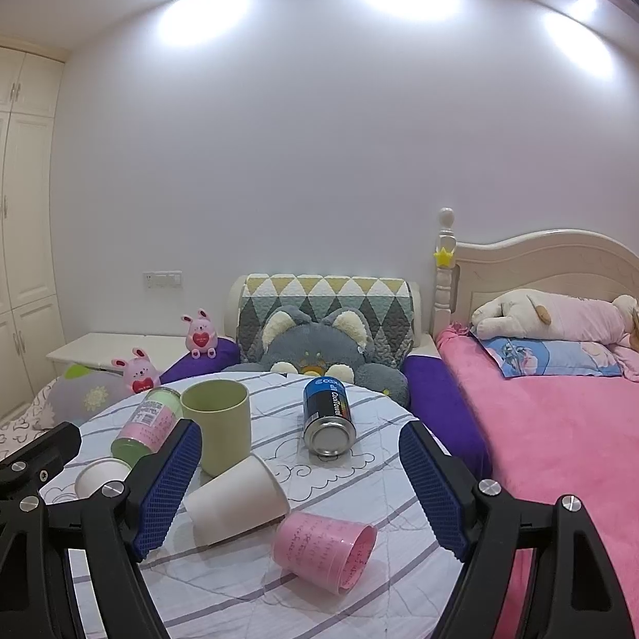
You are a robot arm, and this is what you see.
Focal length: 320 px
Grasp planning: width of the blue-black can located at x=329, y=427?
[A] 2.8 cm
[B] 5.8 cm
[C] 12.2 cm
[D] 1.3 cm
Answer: [B]
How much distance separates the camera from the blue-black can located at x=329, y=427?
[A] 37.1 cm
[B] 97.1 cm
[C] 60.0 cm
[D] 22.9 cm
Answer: [A]
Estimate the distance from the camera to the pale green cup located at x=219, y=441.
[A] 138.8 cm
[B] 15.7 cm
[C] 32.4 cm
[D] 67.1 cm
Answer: [C]
